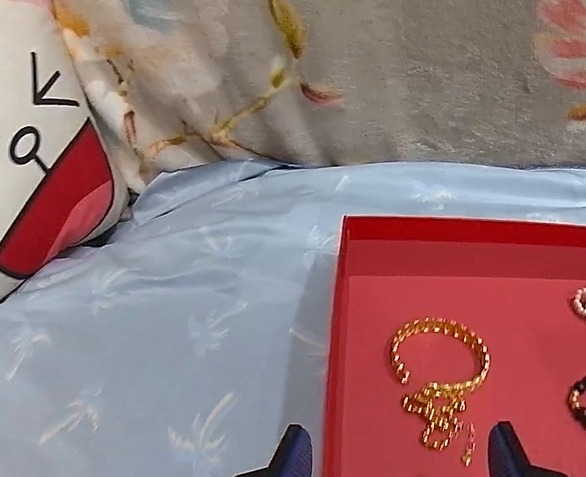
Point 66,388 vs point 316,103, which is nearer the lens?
That would be point 66,388.
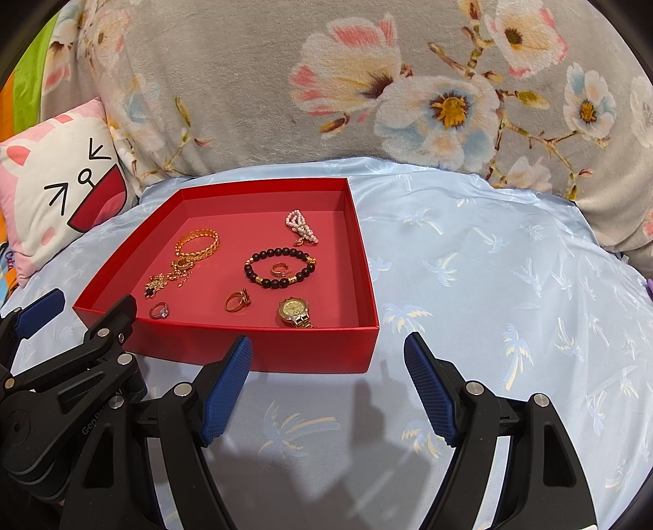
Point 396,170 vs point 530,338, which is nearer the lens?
That would be point 530,338.
